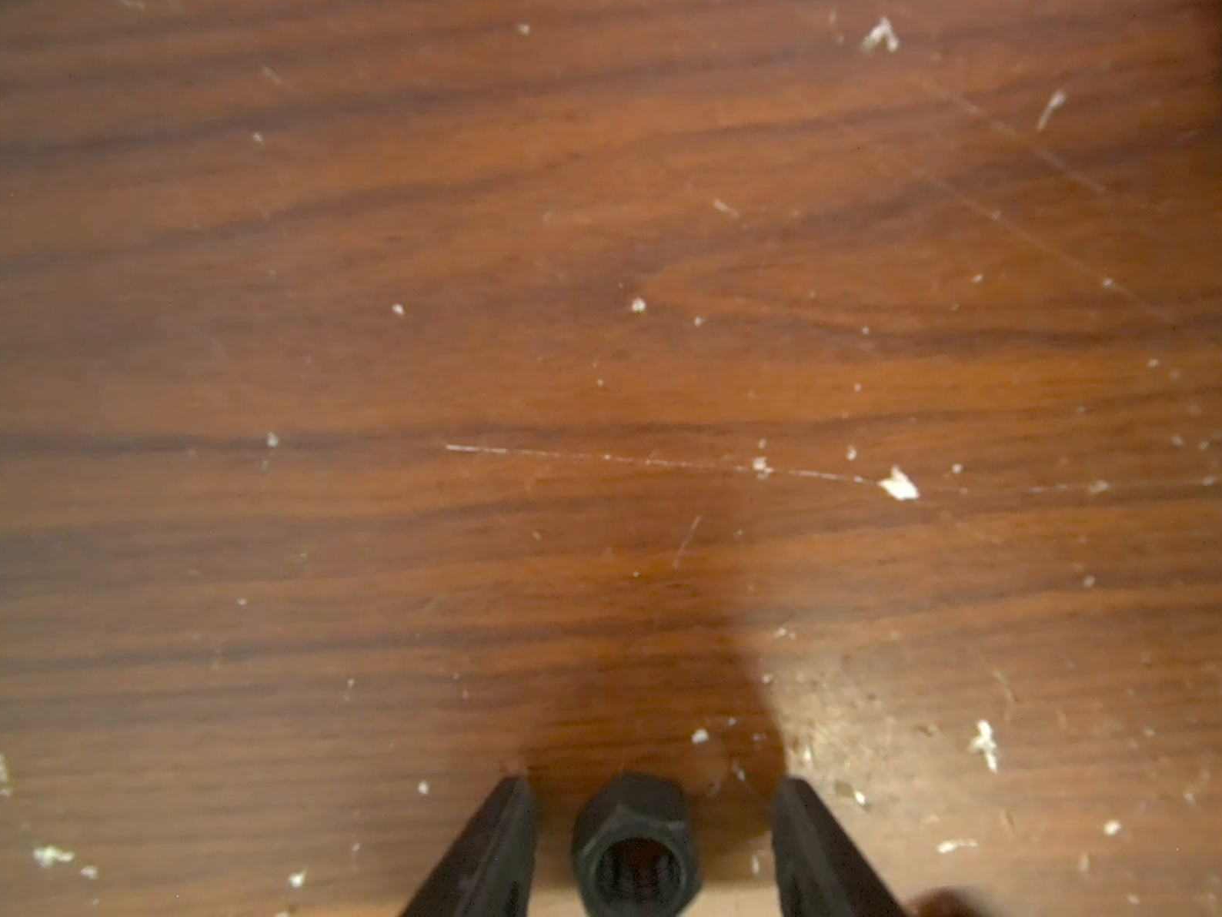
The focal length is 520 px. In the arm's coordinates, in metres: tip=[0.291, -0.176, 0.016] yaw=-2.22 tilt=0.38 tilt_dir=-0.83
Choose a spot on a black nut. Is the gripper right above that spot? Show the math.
Black nut: pixel (634, 854)
Spot straight below the gripper: (649, 790)
Error right in the image ≈ -0.002 m
Error up in the image ≈ -0.009 m
Image right, in the arm's axes = (cos(yaw), sin(yaw)) = (cos(-2.22), sin(-2.22)) = (-0.605, -0.797)
Image up, in the arm's axes = (-sin(yaw), cos(yaw)) = (0.797, -0.605)
Move = error right × image right + error up × image up = -0.002 × (-0.605, -0.797) + (-0.009) × (0.797, -0.605) = (-0.006, 0.007) m
Target = tip + move = (0.291, -0.176) + (-0.006, 0.007) = (0.285, -0.169) m
Length of the move = √((-0.006)² + 0.007²) = 0.009 m
Lined up (within 0.02 m)? 0.009 < 0.02, so yes
